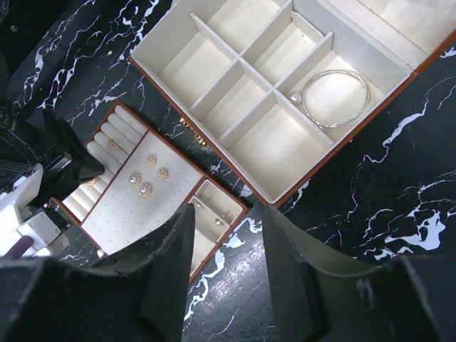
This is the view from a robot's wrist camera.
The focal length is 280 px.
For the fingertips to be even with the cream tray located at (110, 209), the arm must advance 10.4 cm.
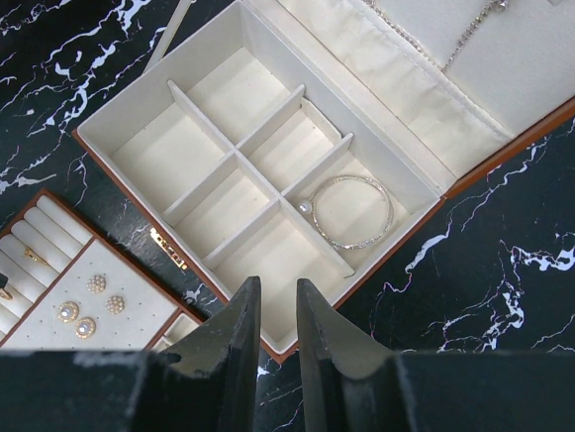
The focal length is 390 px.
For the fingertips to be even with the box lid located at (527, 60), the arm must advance 12.5 cm.
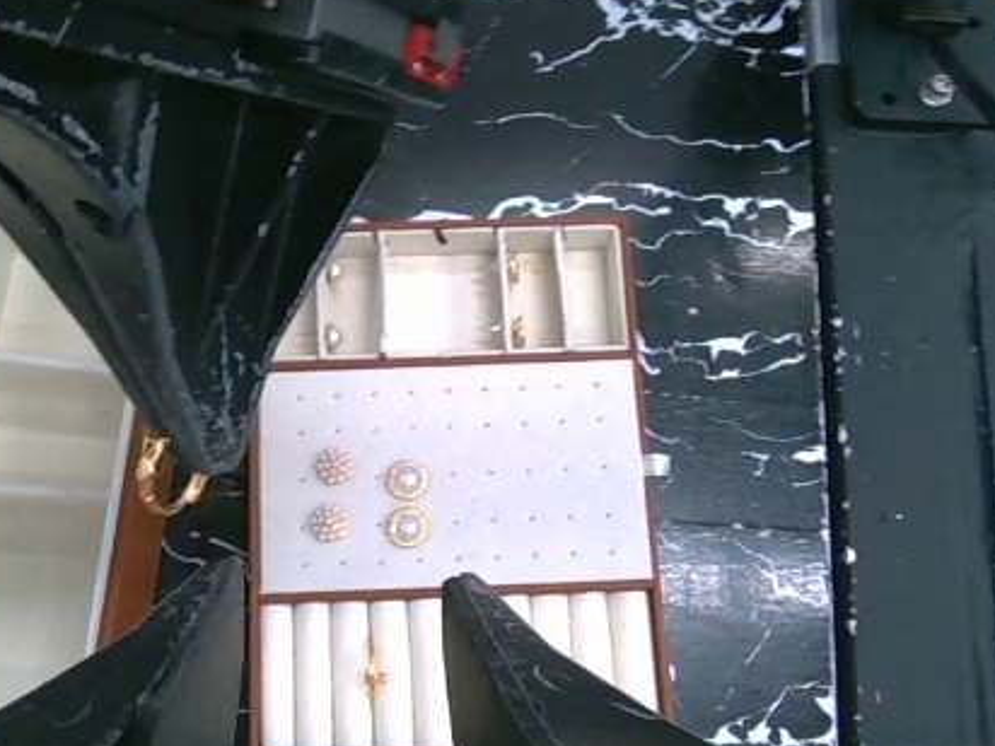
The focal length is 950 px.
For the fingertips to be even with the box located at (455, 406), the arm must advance 17.9 cm.
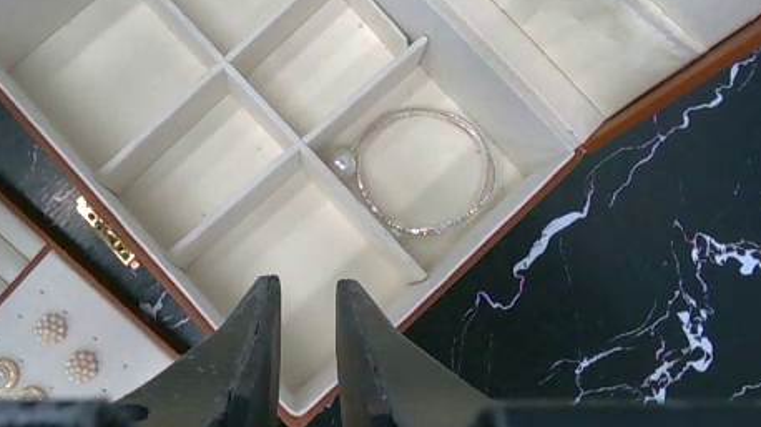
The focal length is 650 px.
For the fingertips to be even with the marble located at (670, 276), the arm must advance 10.8 cm.
